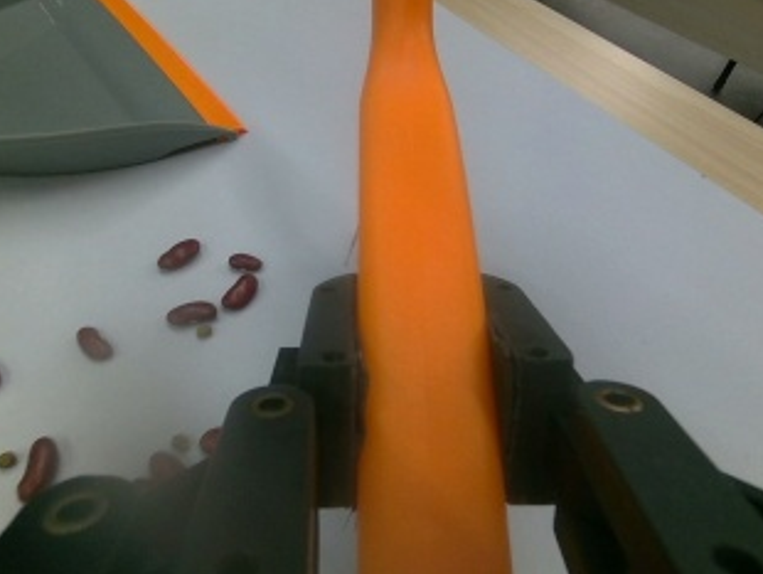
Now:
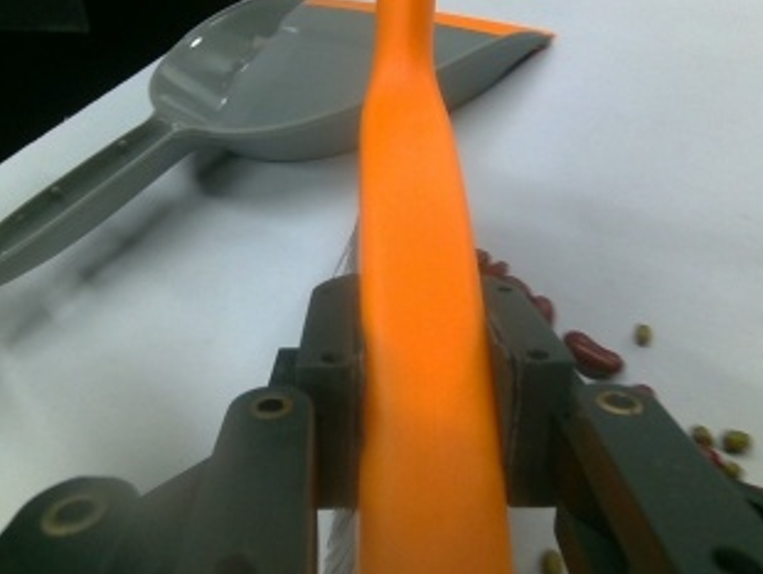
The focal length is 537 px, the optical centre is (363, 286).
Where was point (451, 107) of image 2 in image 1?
[104, 166]
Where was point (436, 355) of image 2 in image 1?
moved
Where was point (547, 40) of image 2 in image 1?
[235, 135]
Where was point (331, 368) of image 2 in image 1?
on the gripper
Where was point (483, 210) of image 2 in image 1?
[40, 295]
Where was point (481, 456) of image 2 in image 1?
moved
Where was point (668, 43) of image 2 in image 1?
[318, 186]
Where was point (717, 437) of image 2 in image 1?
out of view
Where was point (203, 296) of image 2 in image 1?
out of view
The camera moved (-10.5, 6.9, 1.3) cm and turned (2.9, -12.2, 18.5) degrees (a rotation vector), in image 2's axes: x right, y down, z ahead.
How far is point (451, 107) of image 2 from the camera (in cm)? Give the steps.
Same point in image 1: (104, 166)
Lens distortion: small
Without the rotation = (104, 166) rotated by (-2.9, 12.2, -18.5) degrees = (215, 265)
Shift in x = 215 - 451 = -236 px
Pixels from centre = 215 - 363 = -148 px
Depth = (focal length * move right - pixels from centre * move ahead) / shift = (537 * (-10.5) - (-148) * 1.3) / (-236) = (-5638.5 - (-192.4)) / (-236) = -5446.1 / (-236) = 23.1 cm
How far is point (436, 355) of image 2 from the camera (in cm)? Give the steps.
Same point in image 1: it moved, so can't triangulate
Estimated depth: about 8.0 cm
